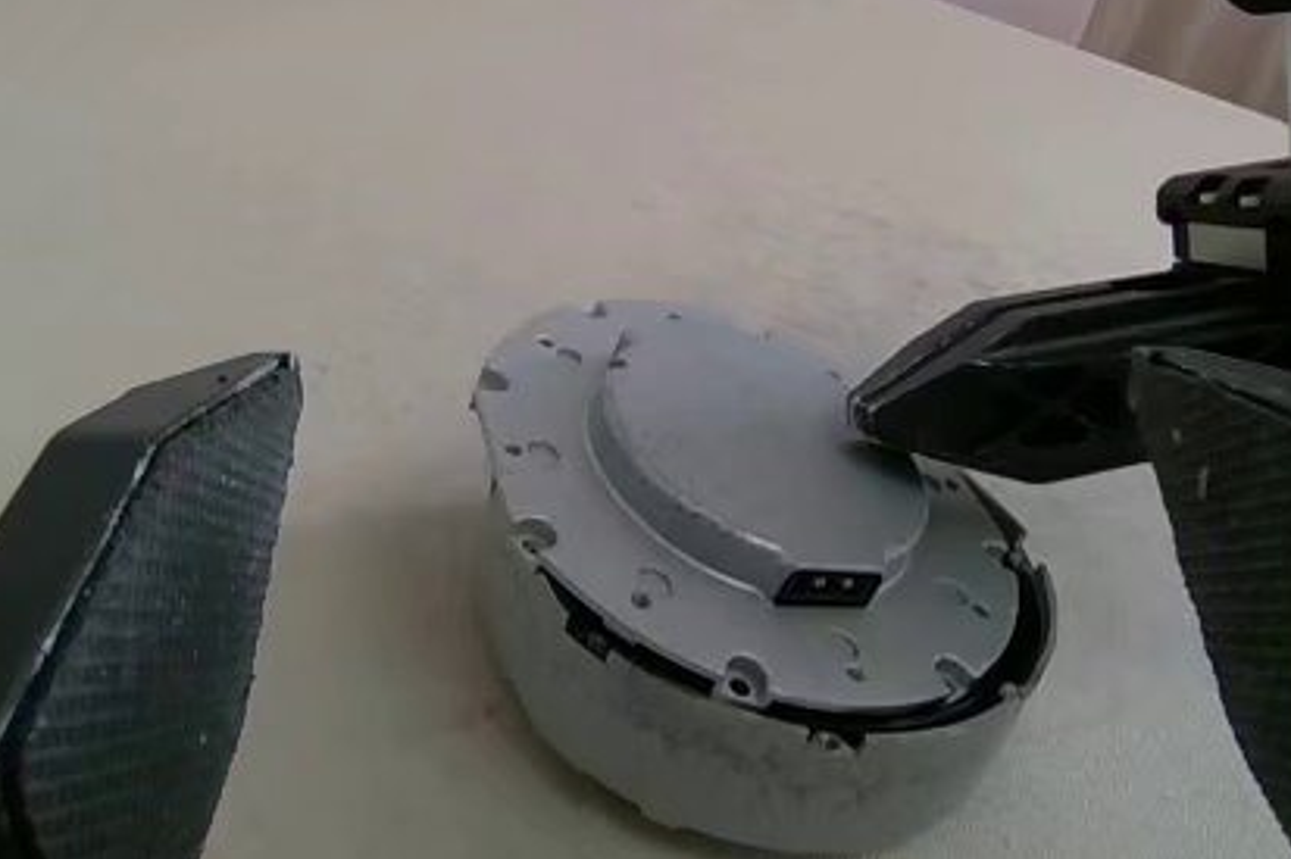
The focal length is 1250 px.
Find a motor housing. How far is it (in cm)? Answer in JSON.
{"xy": [673, 726], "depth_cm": 15.1}
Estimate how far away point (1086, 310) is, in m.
0.197
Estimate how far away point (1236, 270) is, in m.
0.200
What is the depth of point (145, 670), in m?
0.070
